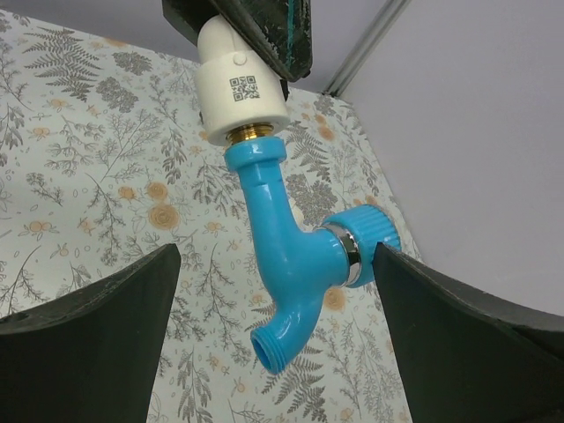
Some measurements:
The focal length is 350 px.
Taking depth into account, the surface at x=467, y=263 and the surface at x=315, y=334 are 309 mm apart.
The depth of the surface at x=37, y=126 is 438 mm.
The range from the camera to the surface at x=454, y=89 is 615 mm.
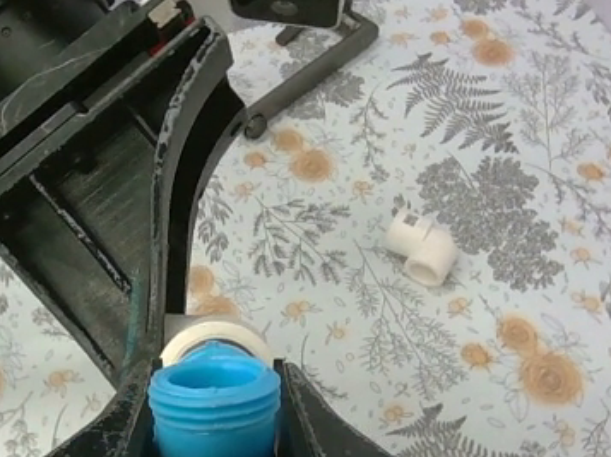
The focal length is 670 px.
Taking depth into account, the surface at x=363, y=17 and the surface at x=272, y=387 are 676 mm apart.
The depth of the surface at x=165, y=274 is 222 mm.
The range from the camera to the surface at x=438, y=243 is 555 mm.
